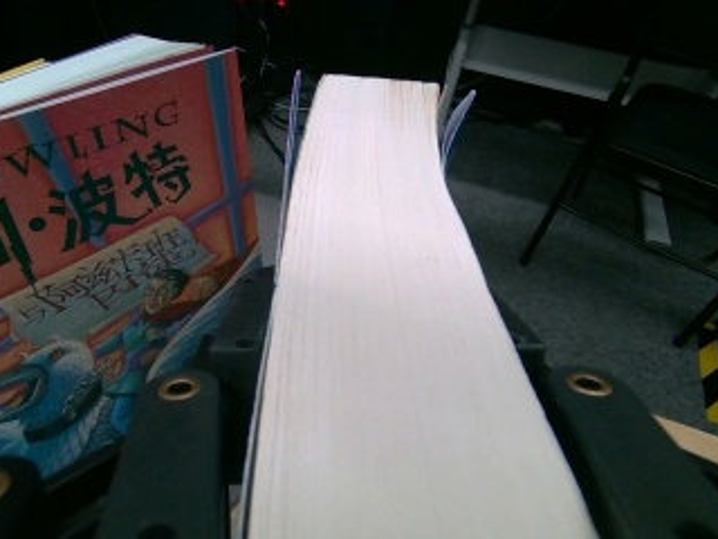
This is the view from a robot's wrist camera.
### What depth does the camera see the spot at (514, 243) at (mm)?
Estimated at 1492 millimetres.

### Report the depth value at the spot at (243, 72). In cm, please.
I'd estimate 163.8 centimetres.

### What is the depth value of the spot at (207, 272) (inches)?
It's 8.3 inches away.

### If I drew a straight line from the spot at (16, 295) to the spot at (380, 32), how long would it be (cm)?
Best guess: 173.9 centimetres.

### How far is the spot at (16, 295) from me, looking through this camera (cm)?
14.8 centimetres.

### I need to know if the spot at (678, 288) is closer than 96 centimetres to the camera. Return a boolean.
False

